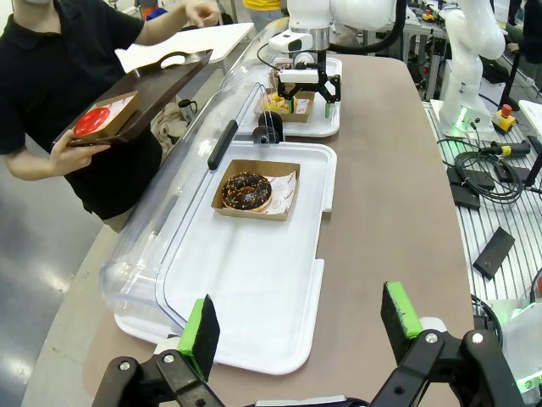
- How far back from the lens is the point at (341,312), in centimetres? Just the number.
= 42
- How far back from the lens is the point at (353,376), in centimetres? Just the number.
= 36
- How far back from the lens is the point at (374,338), in centimetres? Just the number.
= 39
